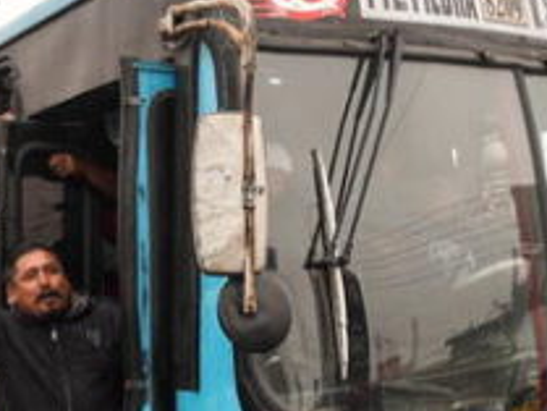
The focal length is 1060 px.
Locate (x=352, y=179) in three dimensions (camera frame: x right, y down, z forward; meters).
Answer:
(0.24, -0.08, 3.29)

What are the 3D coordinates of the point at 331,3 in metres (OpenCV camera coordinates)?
(0.18, -0.65, 3.45)

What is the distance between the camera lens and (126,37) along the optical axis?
12.1 feet

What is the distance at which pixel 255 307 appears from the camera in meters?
2.87

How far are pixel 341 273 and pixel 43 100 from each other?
1.57m

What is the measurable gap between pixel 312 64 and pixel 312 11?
0.18m

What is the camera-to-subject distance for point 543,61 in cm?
380

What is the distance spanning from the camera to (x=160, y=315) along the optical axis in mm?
3271

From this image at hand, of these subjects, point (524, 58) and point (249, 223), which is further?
point (524, 58)

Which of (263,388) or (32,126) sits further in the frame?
(32,126)

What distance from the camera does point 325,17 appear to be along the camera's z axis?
11.2ft

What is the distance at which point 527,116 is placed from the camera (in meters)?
3.66

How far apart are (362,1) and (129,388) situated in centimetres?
145

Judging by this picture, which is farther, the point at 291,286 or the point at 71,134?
the point at 71,134

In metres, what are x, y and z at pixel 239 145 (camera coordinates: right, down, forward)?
(-0.10, -0.16, 2.88)

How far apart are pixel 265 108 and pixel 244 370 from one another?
0.80m

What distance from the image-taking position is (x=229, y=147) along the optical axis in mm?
2880

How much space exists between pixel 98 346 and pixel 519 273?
144cm

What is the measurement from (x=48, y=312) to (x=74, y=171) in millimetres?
593

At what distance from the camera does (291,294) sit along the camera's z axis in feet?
10.3

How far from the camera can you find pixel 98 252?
164 inches
